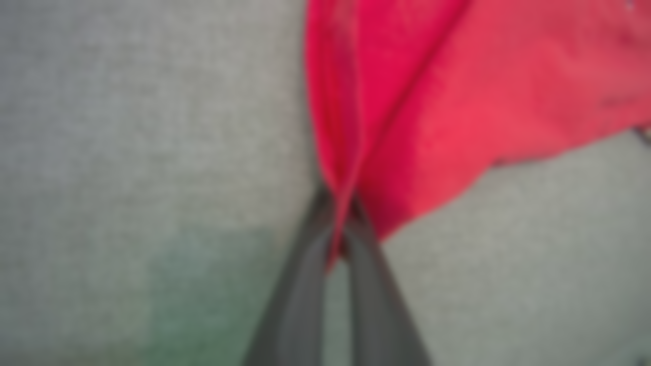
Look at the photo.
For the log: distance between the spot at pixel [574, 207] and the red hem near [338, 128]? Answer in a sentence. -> I get 145 millimetres.
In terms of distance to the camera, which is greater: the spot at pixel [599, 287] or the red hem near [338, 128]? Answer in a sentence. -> It would be the spot at pixel [599, 287].
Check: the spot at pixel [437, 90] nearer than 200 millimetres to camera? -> yep
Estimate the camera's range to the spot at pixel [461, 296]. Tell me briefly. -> Approximately 111 millimetres.
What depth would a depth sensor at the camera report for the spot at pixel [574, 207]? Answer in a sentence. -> The depth is 135 millimetres.
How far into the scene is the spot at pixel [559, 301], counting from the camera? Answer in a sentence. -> The depth is 129 millimetres.
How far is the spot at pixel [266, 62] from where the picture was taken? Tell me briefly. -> Estimated at 96 millimetres.
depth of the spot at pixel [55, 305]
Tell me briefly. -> Looks like 71 millimetres.
